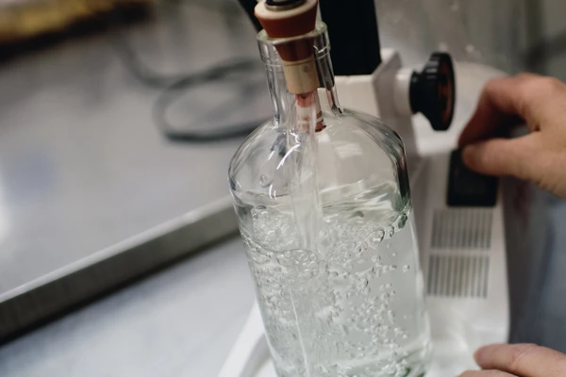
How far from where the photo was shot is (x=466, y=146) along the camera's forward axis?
1.57 ft

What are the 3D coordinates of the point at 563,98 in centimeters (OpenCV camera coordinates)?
(21, -7, 42)

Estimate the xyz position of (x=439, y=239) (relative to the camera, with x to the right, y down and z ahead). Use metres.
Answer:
(0.13, 0.04, 0.45)

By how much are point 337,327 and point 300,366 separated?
38 millimetres

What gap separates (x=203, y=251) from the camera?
0.56 meters

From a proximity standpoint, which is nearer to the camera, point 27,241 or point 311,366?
point 311,366

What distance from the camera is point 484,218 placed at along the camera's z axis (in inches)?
17.8

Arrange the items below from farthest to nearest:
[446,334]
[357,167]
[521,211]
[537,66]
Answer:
[537,66] → [521,211] → [446,334] → [357,167]

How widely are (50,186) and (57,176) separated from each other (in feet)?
0.06

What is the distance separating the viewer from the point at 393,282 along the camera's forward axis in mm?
355

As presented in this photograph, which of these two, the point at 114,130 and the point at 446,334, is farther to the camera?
the point at 114,130

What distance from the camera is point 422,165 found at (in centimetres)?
49

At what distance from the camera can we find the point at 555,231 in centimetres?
50

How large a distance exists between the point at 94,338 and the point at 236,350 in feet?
0.53

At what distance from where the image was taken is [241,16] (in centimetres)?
106

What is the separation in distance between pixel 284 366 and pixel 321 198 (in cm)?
12

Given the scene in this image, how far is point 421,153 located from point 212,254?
223 mm

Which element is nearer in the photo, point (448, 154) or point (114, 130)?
point (448, 154)

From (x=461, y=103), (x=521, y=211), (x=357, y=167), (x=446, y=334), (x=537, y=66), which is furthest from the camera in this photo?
(x=537, y=66)

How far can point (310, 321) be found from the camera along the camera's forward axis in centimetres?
35

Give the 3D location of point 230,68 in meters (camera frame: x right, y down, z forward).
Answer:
(-0.08, -0.19, 0.91)

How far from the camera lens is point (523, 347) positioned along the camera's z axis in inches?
14.4
